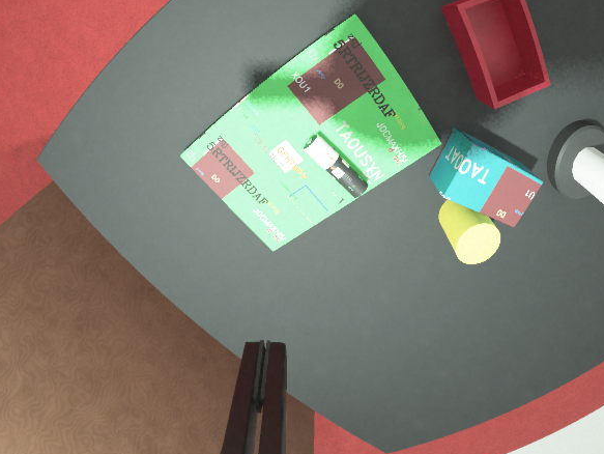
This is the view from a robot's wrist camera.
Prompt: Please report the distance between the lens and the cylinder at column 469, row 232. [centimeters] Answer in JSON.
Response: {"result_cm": 28.3}

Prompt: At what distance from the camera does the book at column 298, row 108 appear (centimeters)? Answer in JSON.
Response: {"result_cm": 27.7}

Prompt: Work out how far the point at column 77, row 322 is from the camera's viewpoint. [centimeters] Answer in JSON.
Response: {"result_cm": 49.7}

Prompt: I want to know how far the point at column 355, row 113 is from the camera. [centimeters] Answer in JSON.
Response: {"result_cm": 27.7}

